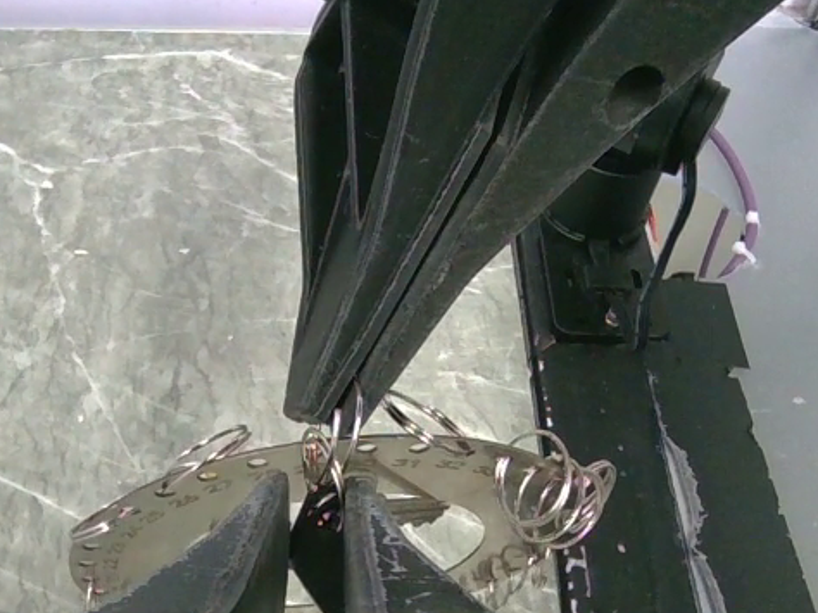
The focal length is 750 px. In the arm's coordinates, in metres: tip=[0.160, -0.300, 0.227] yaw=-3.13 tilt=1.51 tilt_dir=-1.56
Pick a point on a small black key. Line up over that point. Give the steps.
Small black key: pixel (314, 543)
Going straight down, the gripper lands at: (316, 492)
Offset right in the picture ≈ 0.000 m
Offset up in the picture ≈ -0.010 m
Picture right, in the arm's axes = (cos(yaw), sin(yaw)) = (cos(-3.13), sin(-3.13)) = (-1.000, -0.012)
Picture up, in the arm's axes = (-sin(yaw), cos(yaw)) = (0.012, -1.000)
Move = offset right × picture right + offset up × picture up = 0.000 × (-1.000, -0.012) + (-0.010) × (0.012, -1.000) = (0.000, 0.010) m
Goal = tip + move = (0.160, -0.300) + (0.000, 0.010) = (0.160, -0.290) m
Distance to move = √(0.000² + 0.010²) = 0.010 m
Lined up to begin with (within 0.02 m)? 0.010 < 0.02, so yes
